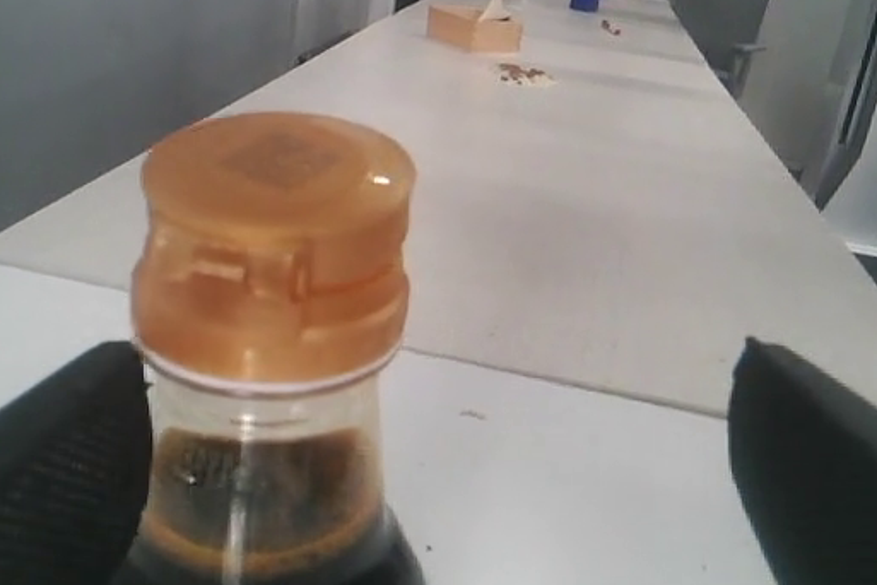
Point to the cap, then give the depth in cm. (274,231), 11 centimeters
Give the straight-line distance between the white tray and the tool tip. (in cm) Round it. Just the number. not visible
